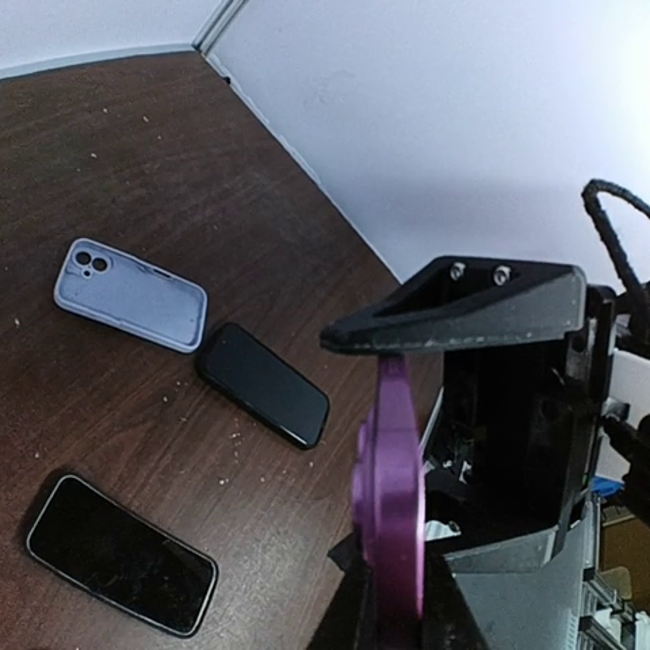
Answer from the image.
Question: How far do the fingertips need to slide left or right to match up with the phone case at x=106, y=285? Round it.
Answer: 27 cm to the left or so.

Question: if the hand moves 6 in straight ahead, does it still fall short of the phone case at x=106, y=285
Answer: yes

